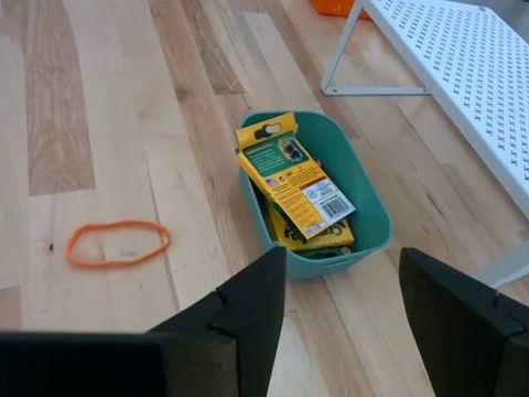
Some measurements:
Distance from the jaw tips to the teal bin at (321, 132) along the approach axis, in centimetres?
approx. 26.8 centimeters
